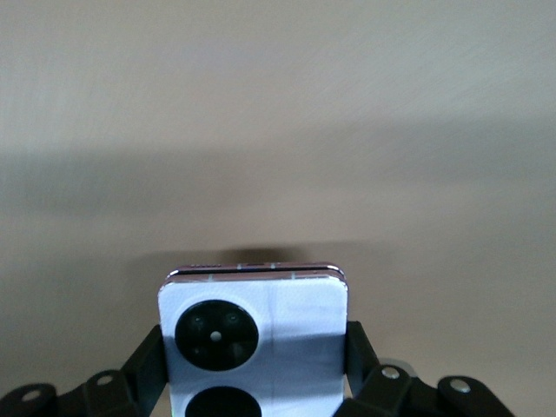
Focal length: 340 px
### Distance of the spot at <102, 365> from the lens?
18.5 cm

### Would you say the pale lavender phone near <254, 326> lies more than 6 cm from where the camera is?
Yes

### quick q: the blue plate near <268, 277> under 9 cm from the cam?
No blue plate visible

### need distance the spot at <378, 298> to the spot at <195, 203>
11.1 cm

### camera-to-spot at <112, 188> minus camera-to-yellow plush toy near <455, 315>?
Not visible

